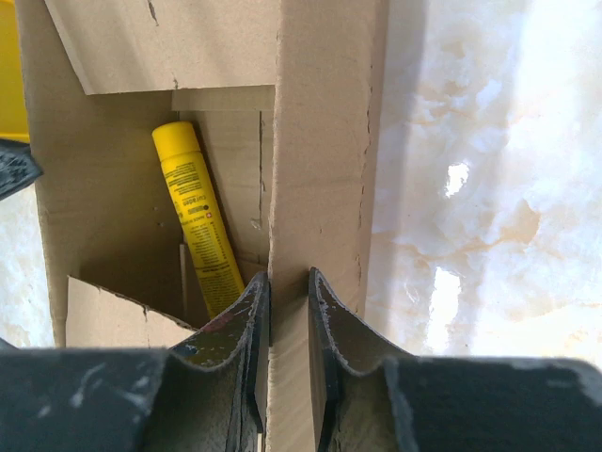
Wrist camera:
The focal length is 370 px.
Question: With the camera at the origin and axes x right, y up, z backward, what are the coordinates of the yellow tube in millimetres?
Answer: (-82, 53, -248)

